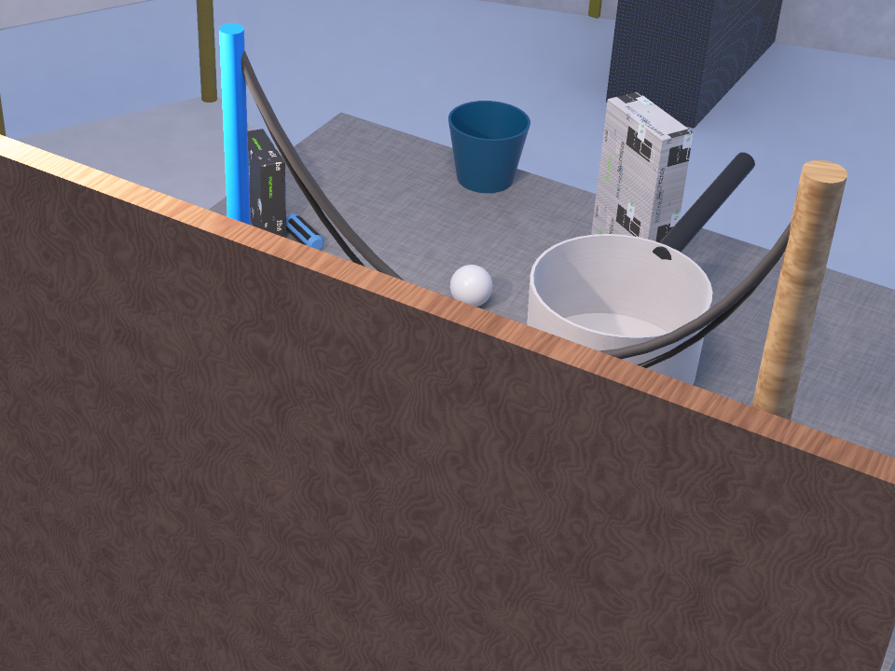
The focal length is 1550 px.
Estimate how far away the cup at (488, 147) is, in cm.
170.5
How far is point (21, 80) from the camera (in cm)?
372.7
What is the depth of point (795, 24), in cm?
405.4
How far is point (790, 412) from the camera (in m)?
1.095
